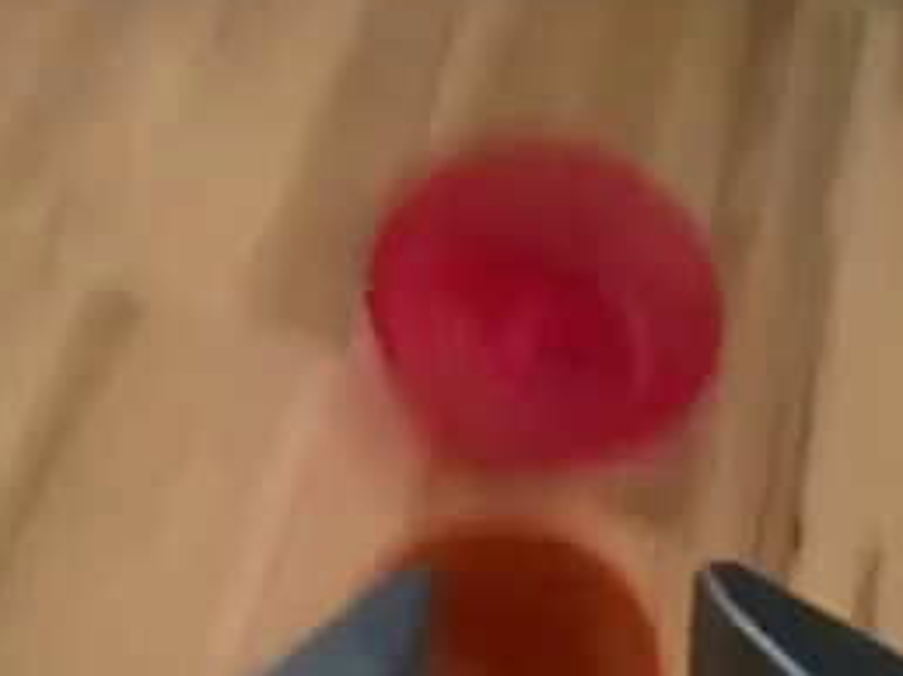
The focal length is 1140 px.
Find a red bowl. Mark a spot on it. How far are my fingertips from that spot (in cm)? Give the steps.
Where the fingertips would meet: pixel (545, 627), depth ≈ 11.0 cm
Red bowl: pixel (544, 278), depth ≈ 39.7 cm
Ahead = object depth - fingertip depth = 39.7 - 11.0 = 28.7 cm
Right of the fingertips ≈ 2.6 cm
Down from the fingertips ≈ -7.2 cm
Total distance = √(ahead² + right² + down²) = √(28.7² + 2.6² + (-7.2)²) = 29.7 cm
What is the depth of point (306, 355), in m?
0.38
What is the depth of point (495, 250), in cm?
39.6
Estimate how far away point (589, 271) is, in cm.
40.1
